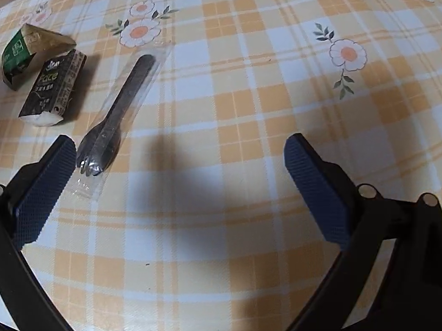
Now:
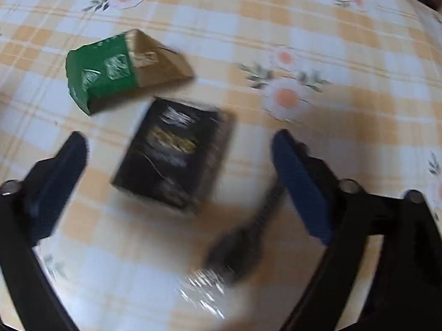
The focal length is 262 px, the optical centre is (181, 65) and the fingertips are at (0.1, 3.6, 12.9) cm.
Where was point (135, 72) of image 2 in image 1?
[27, 46]
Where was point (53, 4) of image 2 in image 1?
out of view
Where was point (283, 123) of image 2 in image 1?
[134, 48]
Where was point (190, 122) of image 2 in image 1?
[59, 63]
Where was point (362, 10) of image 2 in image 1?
out of view
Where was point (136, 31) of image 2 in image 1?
[26, 25]
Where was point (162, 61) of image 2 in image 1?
[44, 37]
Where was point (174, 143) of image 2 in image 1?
[49, 77]
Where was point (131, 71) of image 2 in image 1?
[24, 47]
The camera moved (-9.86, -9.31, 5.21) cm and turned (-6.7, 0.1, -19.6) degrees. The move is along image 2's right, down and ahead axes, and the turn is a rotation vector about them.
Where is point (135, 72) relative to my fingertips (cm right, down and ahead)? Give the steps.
Match in image 1: (27, 46)
Lens distortion: too large to triangulate
Depth ≈ 15.6 cm
Right of the camera = (x − centre x) × depth ÷ focal length = (135 − 181) × 15.6 ÷ 262 = -2.7 cm
Down from the camera = (y − centre y) × depth ÷ focal length = (72 − 65) × 15.6 ÷ 262 = 0.4 cm
From the fingertips = (right, down, depth) − fingertips = (-2.7, 0.4, 15.6) − (0.1, 3.6, 12.9) = (-2.8, -3.2, 2.7) cm
If I closed now, would that point be between the fingertips? no
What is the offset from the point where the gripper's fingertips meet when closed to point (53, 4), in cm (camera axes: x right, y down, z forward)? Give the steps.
Match in image 1: out of view, so can't triangulate
Depth ≈ 24.8 cm
Right of the camera ≈ -13.6 cm
Down from the camera ≈ -6.4 cm
From the fingertips = (right, down, depth) − fingertips = (-13.6, -6.4, 24.8) − (0.1, 3.6, 12.9) = (-13.7, -10.0, 11.9) cm
If I closed now, would that point be between the fingertips? no
